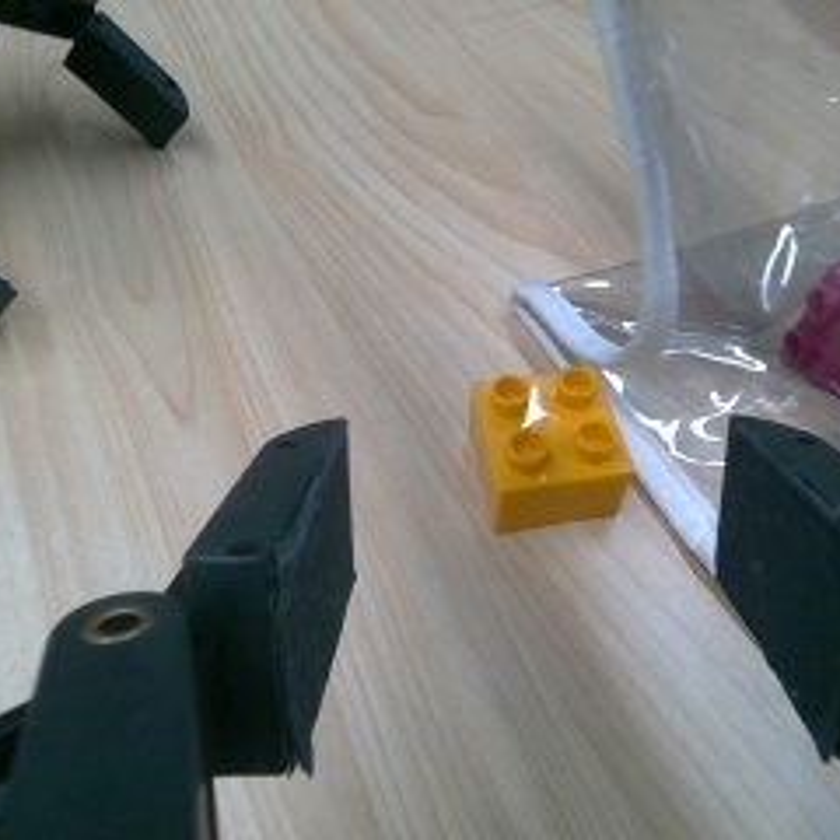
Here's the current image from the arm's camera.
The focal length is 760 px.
What width must the gripper clear to close on the yellow brick at (544, 432)? Roughly is fine. Tell me briefly.
roughly 34 mm
